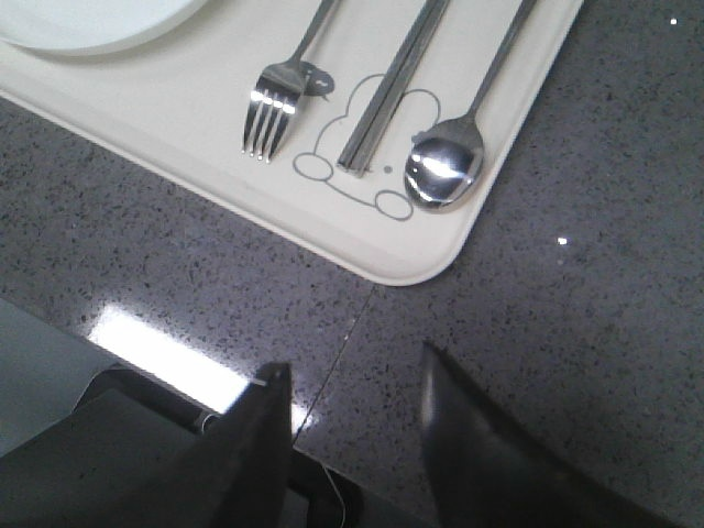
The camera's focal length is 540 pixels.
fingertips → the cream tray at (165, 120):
9.0 inches
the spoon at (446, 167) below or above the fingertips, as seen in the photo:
above
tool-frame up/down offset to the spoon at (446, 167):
0.6 inches up
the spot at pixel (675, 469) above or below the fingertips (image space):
below
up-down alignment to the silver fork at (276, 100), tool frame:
1.8 inches up
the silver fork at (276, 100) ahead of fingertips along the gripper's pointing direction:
7.9 inches
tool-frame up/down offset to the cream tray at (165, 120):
1.3 inches up
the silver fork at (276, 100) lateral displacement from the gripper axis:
1.7 inches left
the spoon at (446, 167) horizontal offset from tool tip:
1.8 inches right
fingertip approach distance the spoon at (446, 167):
6.7 inches
